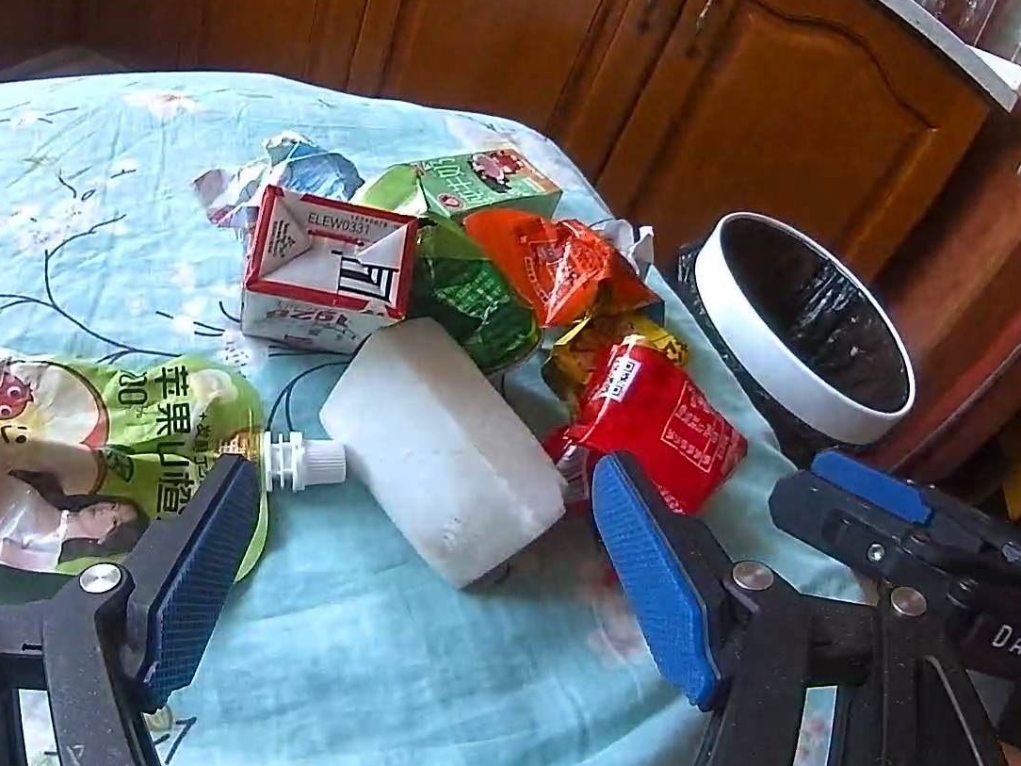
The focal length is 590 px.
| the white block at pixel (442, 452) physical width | 5.0 cm |
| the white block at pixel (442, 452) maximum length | 7.8 cm |
